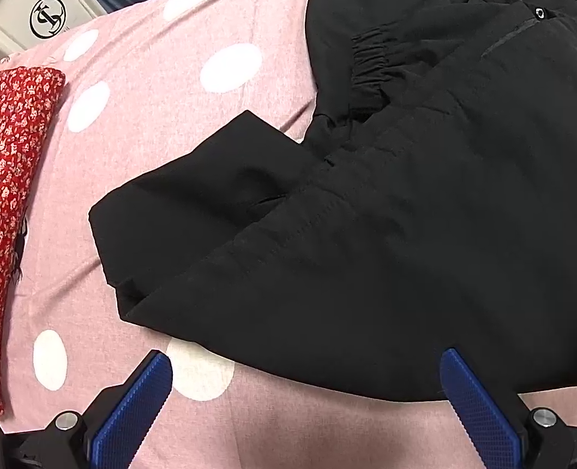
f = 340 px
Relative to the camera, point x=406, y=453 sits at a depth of 9.2 in.
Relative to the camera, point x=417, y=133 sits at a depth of 8.1 in.
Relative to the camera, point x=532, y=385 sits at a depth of 5.9 in.
